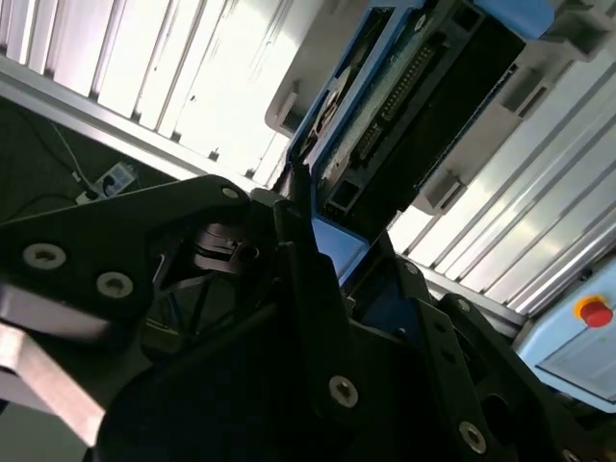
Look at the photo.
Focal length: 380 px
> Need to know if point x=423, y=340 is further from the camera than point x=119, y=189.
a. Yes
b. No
b
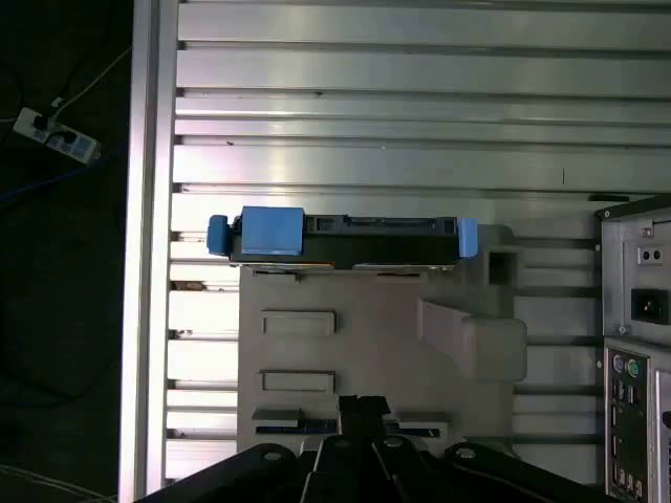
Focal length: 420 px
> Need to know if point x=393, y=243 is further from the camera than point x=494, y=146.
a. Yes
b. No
b
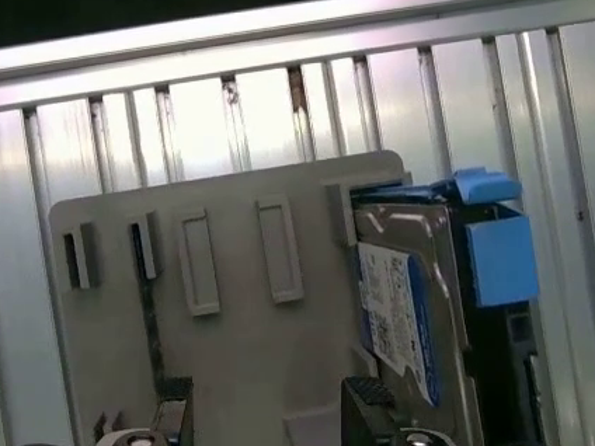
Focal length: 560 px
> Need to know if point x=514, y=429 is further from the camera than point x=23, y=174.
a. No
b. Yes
a
